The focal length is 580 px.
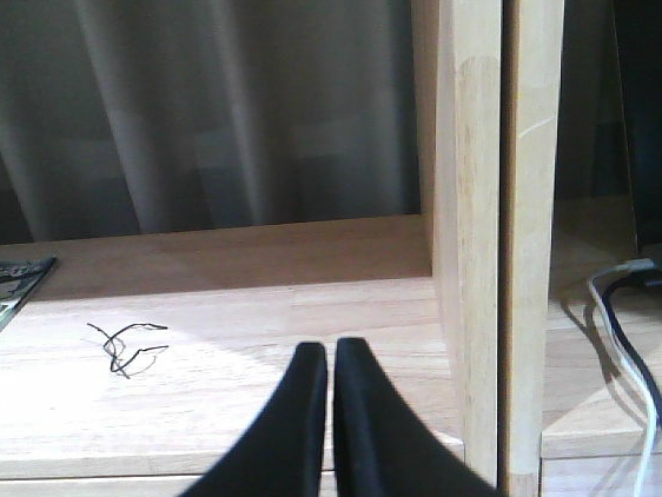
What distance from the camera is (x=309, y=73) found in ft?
1.998

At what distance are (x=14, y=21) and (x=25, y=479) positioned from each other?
465 mm

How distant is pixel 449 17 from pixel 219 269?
35.3 centimetres

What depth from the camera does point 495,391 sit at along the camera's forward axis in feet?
0.978

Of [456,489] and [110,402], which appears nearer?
[456,489]

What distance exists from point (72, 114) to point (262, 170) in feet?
0.702

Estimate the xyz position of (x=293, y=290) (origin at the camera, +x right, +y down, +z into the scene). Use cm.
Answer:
(-3.1, 3.5, 48.3)

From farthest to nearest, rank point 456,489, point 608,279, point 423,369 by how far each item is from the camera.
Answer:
point 608,279
point 423,369
point 456,489

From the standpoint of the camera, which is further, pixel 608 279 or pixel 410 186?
pixel 410 186

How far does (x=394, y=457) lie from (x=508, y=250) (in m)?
0.210

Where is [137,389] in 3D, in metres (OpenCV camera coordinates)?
(-0.129, 0.094, 0.392)

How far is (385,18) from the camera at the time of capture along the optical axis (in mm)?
579

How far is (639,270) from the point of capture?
1.411 feet

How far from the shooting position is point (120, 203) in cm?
68.0

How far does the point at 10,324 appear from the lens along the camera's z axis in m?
0.488

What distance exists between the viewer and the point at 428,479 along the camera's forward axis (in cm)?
7.0

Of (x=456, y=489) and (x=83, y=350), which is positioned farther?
(x=83, y=350)

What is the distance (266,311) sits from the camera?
457mm

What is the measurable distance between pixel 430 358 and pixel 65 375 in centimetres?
25.4

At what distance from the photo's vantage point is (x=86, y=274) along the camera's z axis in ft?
1.818

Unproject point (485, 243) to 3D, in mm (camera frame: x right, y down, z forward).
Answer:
(70, -2, 262)

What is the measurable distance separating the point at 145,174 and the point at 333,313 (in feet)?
1.066

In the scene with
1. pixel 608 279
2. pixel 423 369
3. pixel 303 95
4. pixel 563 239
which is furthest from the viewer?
pixel 303 95
